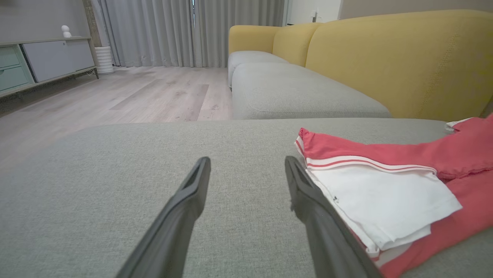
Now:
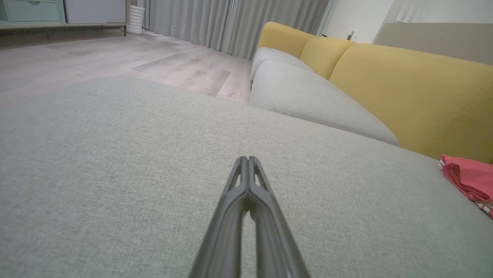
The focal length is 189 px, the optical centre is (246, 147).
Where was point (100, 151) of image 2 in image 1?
[57, 229]
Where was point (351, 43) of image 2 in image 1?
[317, 24]
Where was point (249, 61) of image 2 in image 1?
[225, 69]
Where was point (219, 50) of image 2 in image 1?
[193, 66]
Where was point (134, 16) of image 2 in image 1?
[102, 57]
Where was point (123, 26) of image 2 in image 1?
[93, 69]
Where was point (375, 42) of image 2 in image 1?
[340, 17]
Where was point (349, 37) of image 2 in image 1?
[313, 19]
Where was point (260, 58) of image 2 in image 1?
[232, 63]
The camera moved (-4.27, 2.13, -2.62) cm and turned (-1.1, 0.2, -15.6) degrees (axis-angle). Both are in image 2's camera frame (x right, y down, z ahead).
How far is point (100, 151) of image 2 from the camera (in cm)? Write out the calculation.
Match in image 1: (57, 229)
Lens distortion: too large to triangulate
Depth by eye ≈ 20.5 cm
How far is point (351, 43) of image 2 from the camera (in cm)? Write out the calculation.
Match in image 1: (317, 24)
Lens distortion: small
With the camera's turn undone = (317, 24) rotated by (1.1, -0.2, 15.6) degrees = (348, 43)
Parallax in x = 348 - 351 = -3 px, too small to triangulate
Depth by eye ≈ 149.3 cm
